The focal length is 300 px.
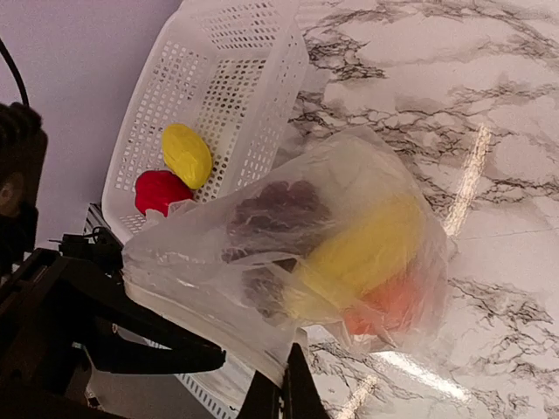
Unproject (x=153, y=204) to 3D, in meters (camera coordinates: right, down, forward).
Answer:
(-0.170, -0.003, 0.408)

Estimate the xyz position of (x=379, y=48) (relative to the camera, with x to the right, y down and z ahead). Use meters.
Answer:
(0.127, -0.188, 0.309)

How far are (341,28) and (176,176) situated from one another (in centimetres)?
31.3

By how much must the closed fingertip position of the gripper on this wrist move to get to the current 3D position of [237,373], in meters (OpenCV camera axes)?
(-0.049, 0.174, 0.274)

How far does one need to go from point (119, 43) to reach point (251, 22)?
45.9 centimetres

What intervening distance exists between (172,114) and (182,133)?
73 mm

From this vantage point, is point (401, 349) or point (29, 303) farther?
point (401, 349)

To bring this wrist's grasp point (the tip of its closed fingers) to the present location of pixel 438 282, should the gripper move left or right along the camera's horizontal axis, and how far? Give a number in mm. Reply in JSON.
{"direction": "right", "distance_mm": 154}

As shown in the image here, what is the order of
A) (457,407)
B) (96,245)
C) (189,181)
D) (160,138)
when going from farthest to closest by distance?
(96,245) → (160,138) → (189,181) → (457,407)

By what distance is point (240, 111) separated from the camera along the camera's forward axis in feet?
1.352

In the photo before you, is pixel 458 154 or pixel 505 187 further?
pixel 458 154

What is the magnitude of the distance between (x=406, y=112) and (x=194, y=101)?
0.336m

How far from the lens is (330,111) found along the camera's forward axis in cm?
33.8

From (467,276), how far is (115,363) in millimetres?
284

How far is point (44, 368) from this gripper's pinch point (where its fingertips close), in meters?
0.114

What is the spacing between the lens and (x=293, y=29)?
0.279 metres

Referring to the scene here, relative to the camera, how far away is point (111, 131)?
671 mm

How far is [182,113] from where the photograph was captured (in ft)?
1.525

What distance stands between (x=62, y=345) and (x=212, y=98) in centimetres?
41.8

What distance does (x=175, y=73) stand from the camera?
1.425 ft

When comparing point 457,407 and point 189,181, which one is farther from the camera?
point 189,181

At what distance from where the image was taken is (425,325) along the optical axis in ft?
0.809

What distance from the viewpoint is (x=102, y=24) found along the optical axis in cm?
54.3

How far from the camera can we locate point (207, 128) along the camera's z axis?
448 mm

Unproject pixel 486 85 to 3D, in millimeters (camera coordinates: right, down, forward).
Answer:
(219, -124, 236)

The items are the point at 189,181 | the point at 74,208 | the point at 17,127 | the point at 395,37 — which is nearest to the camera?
the point at 17,127

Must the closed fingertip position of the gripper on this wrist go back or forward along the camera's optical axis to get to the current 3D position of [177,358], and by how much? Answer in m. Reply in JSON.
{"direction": "forward", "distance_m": 0.030}
